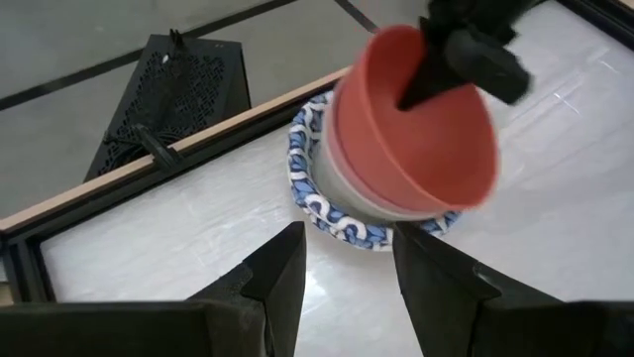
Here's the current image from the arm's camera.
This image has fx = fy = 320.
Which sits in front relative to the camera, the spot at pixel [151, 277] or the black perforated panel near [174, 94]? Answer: spot at pixel [151, 277]
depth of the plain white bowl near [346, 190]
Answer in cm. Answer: 27.3
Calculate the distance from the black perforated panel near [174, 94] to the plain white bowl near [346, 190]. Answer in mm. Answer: 622
